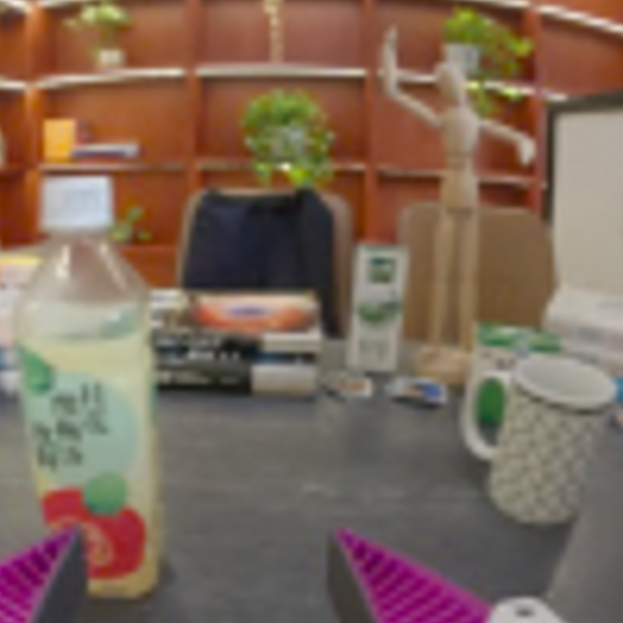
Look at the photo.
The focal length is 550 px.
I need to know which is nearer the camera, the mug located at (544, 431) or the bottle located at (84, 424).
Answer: The bottle
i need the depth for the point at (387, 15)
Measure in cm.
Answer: Around 223.3 cm
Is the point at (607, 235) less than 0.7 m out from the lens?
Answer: No
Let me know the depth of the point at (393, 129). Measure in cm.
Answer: Around 236.3 cm
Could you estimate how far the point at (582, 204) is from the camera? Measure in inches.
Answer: Around 46.2 in
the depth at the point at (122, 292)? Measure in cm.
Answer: Around 22.9 cm
